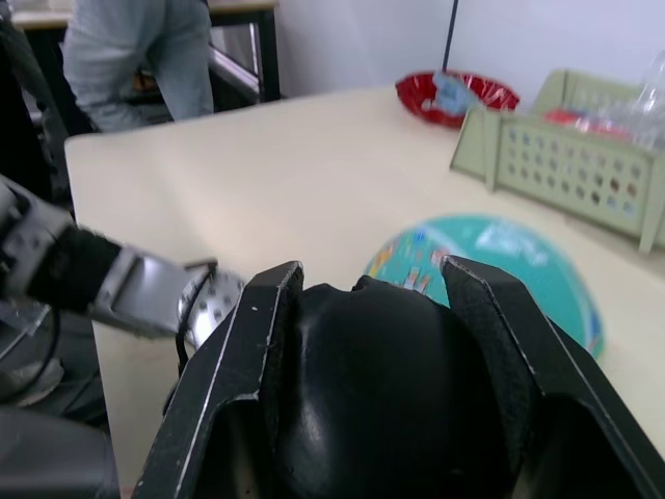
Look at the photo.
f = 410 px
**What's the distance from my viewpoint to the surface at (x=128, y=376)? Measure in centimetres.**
35.8

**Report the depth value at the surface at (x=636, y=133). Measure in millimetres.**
478

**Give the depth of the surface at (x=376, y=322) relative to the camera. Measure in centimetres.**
7.6

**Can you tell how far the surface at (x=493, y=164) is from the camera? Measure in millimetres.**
564

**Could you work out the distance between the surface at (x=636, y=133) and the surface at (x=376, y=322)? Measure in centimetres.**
55.8

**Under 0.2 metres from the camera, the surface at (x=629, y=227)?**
No.

